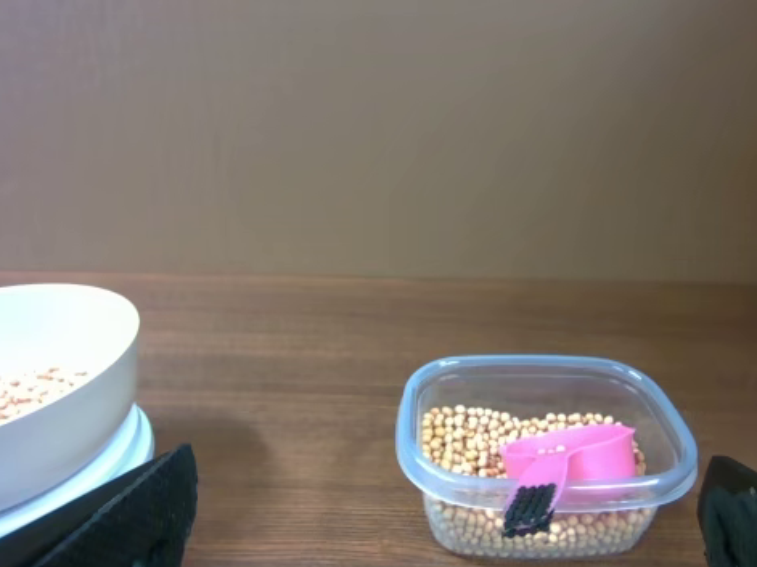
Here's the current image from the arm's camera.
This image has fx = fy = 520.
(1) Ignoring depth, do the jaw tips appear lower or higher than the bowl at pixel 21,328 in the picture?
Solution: lower
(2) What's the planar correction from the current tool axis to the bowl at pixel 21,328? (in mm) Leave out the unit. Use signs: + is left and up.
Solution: [+288, -97]
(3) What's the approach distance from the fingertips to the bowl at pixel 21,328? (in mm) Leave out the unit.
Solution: 229
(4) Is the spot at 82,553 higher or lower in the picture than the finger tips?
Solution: lower
